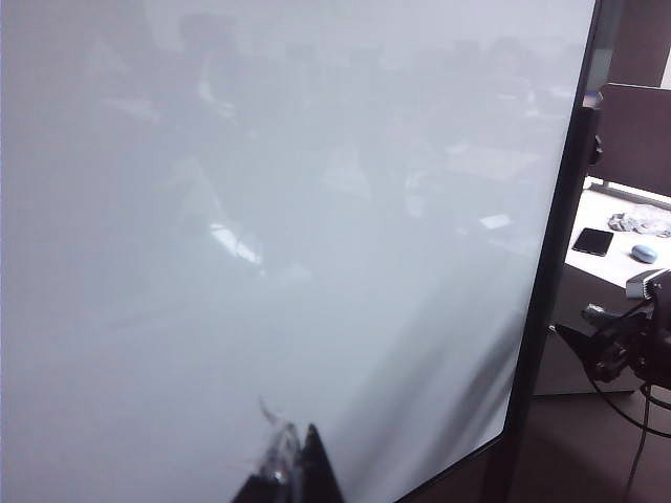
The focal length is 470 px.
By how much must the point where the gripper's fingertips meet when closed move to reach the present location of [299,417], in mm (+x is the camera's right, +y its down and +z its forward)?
(-33, 115, 348)

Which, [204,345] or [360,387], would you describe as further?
[360,387]

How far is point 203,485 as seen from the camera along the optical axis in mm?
403

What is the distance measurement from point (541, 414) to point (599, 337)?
1450 millimetres

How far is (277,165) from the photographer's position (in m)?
0.331

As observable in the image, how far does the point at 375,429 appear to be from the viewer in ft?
1.728

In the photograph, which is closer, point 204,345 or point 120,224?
point 120,224

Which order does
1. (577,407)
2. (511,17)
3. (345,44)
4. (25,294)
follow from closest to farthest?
(25,294)
(345,44)
(511,17)
(577,407)

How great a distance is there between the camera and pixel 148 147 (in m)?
0.272

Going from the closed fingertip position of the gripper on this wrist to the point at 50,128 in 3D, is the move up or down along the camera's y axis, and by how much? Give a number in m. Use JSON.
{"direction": "up", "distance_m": 0.100}

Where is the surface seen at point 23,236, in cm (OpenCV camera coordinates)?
(-16.8, -0.9, 25.0)

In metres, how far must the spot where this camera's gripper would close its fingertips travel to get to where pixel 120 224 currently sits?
0.226

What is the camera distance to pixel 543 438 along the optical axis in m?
1.712

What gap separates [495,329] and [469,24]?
14.63 inches

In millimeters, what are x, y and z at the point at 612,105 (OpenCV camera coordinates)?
(959, -527, 1710)

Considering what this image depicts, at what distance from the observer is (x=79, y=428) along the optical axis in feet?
1.026

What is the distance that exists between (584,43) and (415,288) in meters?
0.316

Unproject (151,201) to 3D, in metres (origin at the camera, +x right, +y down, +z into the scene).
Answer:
(-0.115, -0.030, 0.285)

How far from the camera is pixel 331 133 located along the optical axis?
1.147ft

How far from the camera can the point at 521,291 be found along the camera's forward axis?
2.030ft

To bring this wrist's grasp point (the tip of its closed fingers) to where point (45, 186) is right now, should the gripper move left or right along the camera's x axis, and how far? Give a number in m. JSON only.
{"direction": "left", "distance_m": 0.145}

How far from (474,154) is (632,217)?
1.231 meters

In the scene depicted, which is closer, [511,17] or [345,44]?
[345,44]

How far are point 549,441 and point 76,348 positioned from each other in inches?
69.99

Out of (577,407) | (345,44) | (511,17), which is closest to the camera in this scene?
(345,44)

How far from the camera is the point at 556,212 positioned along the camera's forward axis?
0.588 metres

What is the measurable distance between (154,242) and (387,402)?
0.329m
